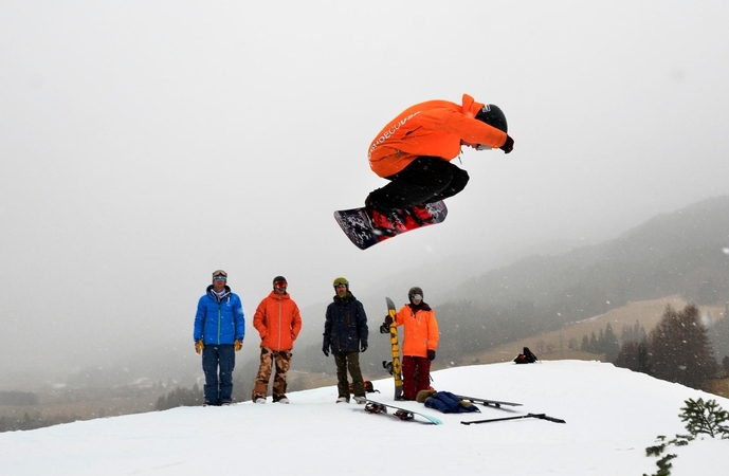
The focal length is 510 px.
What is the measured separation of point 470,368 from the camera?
53.0 ft

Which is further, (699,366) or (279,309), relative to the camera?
(699,366)

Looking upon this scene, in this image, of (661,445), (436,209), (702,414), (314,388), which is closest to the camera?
(661,445)

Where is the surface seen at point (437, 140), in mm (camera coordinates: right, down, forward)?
(803, -1077, 5582)

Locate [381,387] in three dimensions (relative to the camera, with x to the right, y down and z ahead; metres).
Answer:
(0.41, 3.67, 12.44)

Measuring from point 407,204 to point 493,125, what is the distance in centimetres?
142

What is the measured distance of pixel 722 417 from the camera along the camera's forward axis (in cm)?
504

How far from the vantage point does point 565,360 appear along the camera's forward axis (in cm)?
1830

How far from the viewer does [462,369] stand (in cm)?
1600

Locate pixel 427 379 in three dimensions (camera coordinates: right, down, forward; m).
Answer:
(1.18, 2.63, 9.44)

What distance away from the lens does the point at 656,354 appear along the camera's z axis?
244ft

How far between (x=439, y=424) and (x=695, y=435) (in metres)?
2.89

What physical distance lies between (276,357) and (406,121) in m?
5.26

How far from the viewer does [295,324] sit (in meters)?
9.48

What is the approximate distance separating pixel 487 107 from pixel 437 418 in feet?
14.3

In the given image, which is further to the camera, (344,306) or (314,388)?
(314,388)

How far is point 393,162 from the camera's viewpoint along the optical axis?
19.4 feet

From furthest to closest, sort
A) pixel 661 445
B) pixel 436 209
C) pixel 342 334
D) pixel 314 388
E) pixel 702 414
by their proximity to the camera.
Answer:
pixel 314 388, pixel 342 334, pixel 436 209, pixel 702 414, pixel 661 445

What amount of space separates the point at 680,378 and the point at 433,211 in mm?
75131

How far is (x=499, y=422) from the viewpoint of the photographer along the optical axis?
7105mm

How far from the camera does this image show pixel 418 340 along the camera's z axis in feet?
30.5

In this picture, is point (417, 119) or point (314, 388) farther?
point (314, 388)

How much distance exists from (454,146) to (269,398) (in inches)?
276
